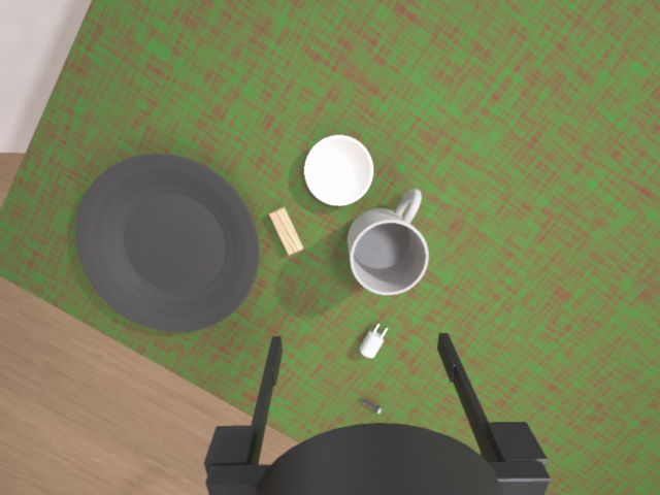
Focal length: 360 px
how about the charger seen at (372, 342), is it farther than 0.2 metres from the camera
yes
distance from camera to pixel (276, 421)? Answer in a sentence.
The distance from the camera to pixel (276, 421) comes out to 0.548 metres.
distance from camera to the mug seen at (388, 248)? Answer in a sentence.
The picture puts the mug seen at (388, 248) at a depth of 0.475 metres.
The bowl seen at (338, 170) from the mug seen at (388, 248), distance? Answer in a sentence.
Between the bowl seen at (338, 170) and the mug seen at (388, 248), the distance is 0.120 metres.
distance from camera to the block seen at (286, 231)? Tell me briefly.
The depth of the block seen at (286, 231) is 0.462 metres.
